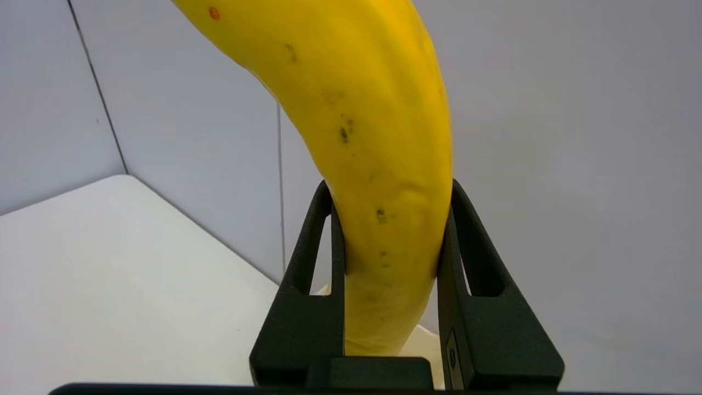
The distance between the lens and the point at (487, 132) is 20.4 cm.
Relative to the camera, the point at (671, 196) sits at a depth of 16.3 cm.
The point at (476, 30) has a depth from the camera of 18.3 cm.
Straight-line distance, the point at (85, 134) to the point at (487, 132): 62.9 cm.
